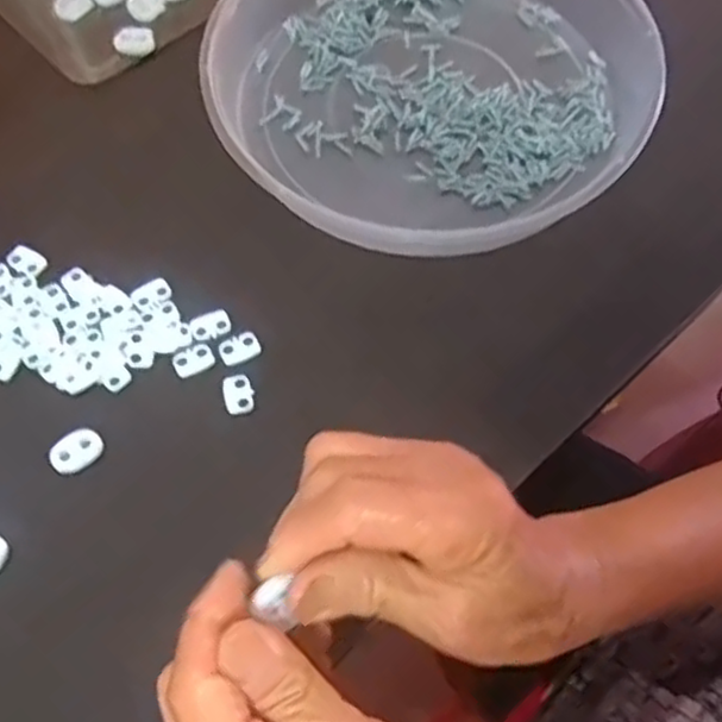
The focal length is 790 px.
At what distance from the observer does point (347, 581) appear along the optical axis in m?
0.254

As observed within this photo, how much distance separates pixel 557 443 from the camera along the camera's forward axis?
0.594m

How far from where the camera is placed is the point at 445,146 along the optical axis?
1.420ft

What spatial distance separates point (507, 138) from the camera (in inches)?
17.04

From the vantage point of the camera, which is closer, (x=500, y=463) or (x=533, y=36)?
(x=533, y=36)

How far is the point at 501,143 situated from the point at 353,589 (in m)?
0.274

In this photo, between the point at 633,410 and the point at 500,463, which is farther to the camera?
the point at 633,410

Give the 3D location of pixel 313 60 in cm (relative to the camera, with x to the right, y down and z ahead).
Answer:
(-2.7, -17.3, 46.7)

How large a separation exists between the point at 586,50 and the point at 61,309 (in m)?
0.324

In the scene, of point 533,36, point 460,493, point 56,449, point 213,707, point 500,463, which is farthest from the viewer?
point 500,463

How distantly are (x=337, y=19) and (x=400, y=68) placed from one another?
0.179 ft

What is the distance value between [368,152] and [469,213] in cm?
6.7

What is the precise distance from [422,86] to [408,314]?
176 millimetres

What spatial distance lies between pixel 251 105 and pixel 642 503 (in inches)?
11.93

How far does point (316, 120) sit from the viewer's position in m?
0.444

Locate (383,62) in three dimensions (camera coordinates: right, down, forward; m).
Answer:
(0.013, -0.171, 0.464)

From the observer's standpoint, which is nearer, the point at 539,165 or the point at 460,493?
the point at 460,493

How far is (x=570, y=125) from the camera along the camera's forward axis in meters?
0.436

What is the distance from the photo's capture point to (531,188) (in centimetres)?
41.9

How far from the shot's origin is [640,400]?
116.9 centimetres

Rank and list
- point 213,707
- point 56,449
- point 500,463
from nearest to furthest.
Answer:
point 213,707
point 56,449
point 500,463

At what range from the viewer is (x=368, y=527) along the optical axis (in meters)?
0.238

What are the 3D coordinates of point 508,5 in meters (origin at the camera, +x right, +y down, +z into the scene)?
(0.089, -0.213, 0.485)
